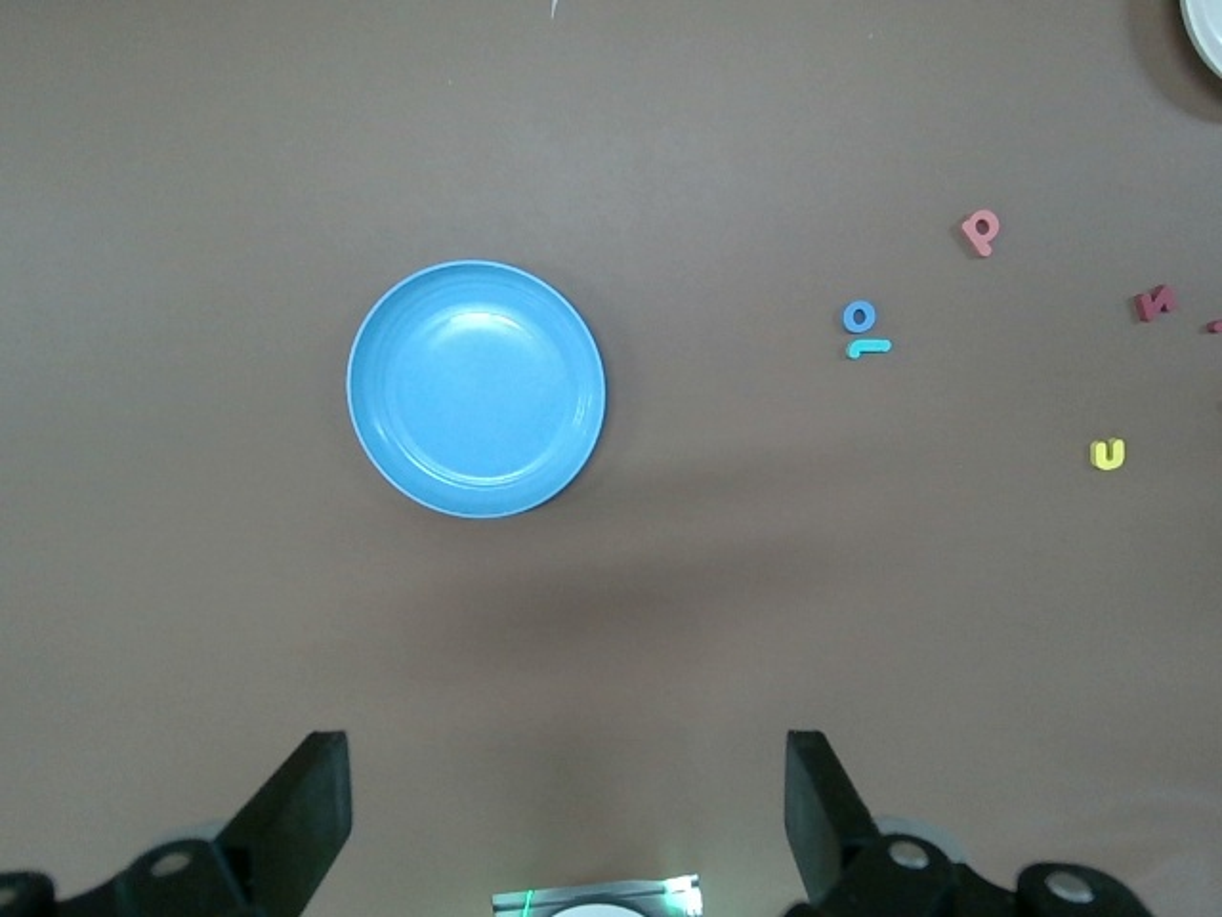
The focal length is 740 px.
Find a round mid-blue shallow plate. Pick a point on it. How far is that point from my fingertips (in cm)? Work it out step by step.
Where the fingertips would meet: at (570, 746), depth: about 16.4 cm
Round mid-blue shallow plate: at (478, 383), depth: about 58.1 cm
Forward = object depth - fingertip depth = 58.1 - 16.4 = 41.7 cm
Right of the fingertips: about -9.8 cm
Down from the fingertips: about -12.8 cm
Distance = sqrt(forward^2 + right^2 + down^2) = sqrt(41.7^2 + (-9.8)^2 + (-12.8)^2) = 44.7 cm
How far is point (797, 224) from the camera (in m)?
0.56
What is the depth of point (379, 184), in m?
0.56
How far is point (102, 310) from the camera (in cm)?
57.3
